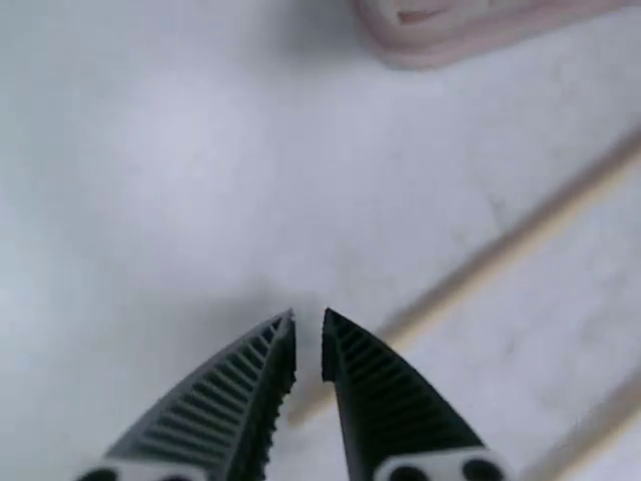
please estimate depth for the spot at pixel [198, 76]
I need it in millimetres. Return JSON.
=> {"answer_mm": 135}
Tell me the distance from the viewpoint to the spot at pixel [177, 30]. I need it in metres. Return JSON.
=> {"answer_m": 0.134}
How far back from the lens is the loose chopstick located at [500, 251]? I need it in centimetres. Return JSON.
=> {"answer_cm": 12.5}
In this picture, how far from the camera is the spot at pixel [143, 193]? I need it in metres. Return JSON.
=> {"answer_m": 0.145}
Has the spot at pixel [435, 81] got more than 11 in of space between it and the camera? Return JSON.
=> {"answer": false}
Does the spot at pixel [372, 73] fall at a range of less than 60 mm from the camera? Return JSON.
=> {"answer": false}
